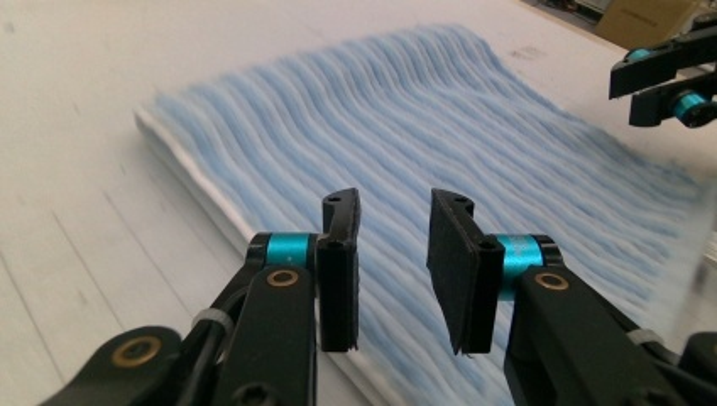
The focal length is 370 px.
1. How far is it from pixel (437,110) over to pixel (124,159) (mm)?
I'd say 197 mm.
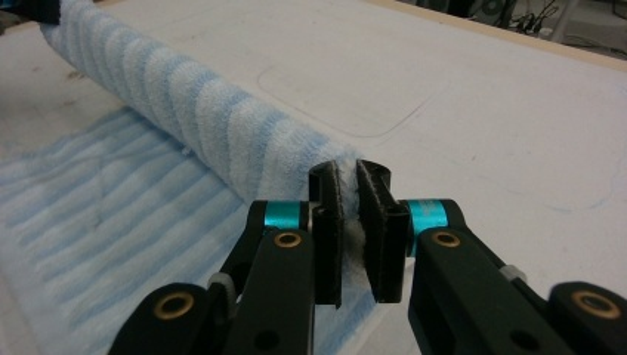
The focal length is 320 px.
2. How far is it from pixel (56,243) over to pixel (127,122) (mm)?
I'd say 114 mm.
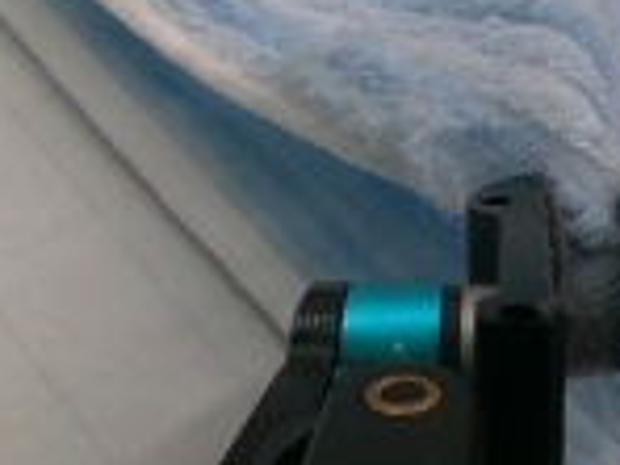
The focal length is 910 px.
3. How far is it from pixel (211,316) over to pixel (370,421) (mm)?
I'd say 76 mm.
